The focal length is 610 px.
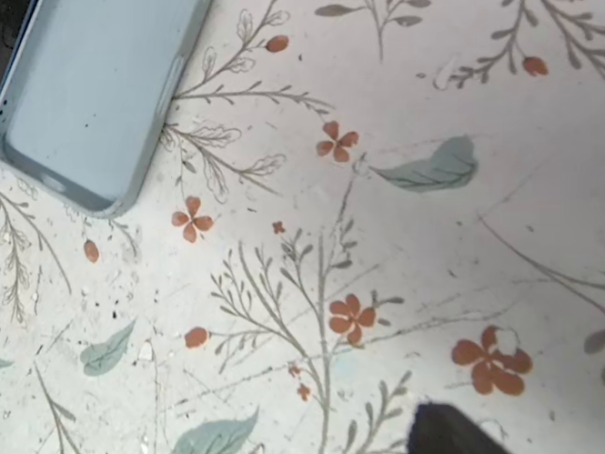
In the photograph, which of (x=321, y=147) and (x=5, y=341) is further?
(x=5, y=341)

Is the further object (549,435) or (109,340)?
(109,340)

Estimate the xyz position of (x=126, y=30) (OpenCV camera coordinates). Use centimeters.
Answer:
(-6.8, -7.1, 22.5)

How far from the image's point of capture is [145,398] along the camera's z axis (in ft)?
0.700

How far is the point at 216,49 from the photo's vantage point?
218 millimetres

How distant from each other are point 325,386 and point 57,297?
99mm

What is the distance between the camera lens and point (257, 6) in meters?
0.216

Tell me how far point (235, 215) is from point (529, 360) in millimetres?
87

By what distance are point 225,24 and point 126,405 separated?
130 mm

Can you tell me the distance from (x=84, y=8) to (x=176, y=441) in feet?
0.510

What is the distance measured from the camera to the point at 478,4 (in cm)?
20.0

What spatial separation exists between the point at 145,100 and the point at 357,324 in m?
0.100

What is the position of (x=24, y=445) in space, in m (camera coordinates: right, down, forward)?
(-0.102, 0.075, 0.222)

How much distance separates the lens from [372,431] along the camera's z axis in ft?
0.650

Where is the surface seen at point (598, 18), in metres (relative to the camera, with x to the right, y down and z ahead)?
(0.079, -0.056, 0.193)

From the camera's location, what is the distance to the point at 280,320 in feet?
0.674

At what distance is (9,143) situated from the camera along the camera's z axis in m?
0.235

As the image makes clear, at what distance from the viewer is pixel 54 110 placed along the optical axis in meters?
0.231

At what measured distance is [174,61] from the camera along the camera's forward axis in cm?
21.5
